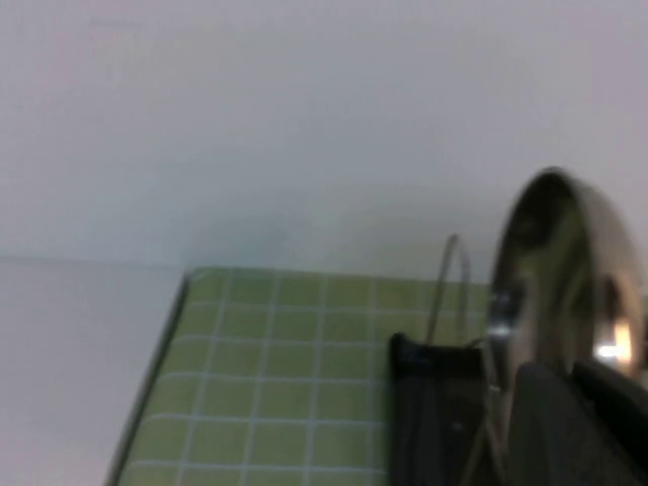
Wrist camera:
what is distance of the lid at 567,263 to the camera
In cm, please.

42.1 cm.

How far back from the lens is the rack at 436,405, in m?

0.547 m.

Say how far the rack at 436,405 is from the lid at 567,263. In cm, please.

19.2 cm.

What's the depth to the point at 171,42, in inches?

19.5 in.

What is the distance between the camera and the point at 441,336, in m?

0.606 m.

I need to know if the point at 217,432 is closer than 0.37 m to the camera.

No.

